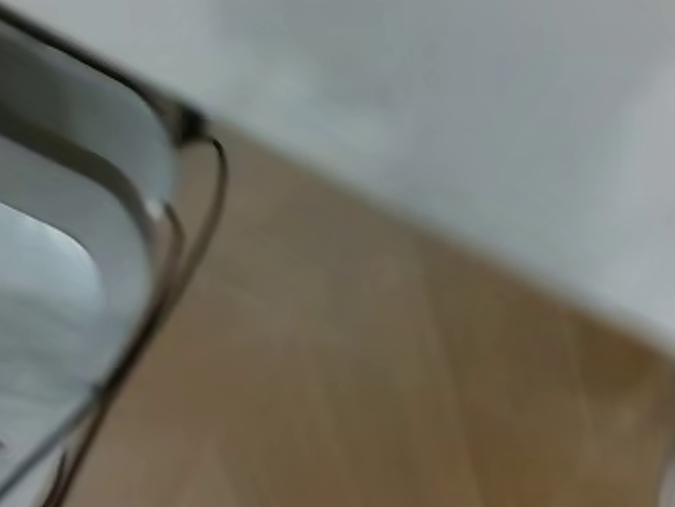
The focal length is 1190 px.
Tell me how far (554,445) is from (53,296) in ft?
2.66

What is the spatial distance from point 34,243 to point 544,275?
0.743 ft

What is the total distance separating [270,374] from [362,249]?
16.7cm

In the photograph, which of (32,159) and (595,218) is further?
(32,159)

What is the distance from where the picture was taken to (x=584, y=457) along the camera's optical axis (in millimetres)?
1242

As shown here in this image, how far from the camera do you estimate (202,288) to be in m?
1.14

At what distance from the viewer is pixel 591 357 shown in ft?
3.88

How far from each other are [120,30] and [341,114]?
0.07m

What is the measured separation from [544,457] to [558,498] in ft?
0.18

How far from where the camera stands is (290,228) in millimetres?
1113

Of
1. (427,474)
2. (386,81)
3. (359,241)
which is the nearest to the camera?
(386,81)

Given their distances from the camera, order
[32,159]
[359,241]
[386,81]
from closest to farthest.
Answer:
[386,81] → [32,159] → [359,241]

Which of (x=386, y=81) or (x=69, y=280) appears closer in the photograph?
(x=386, y=81)

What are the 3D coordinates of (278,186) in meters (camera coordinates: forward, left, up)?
(1.091, 0.054, 0.061)

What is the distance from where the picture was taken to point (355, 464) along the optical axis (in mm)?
1247

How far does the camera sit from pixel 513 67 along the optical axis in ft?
1.21

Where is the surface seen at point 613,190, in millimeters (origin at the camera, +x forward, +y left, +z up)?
(388, -87, 20)

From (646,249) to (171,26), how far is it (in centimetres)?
16.9

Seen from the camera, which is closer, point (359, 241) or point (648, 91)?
point (648, 91)

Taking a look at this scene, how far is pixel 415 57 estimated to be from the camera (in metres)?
0.36

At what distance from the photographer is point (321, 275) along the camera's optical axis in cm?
114.0

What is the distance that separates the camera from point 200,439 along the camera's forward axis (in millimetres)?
1222

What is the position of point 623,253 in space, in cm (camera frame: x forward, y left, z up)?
(39.9, -9.2, 0.0)
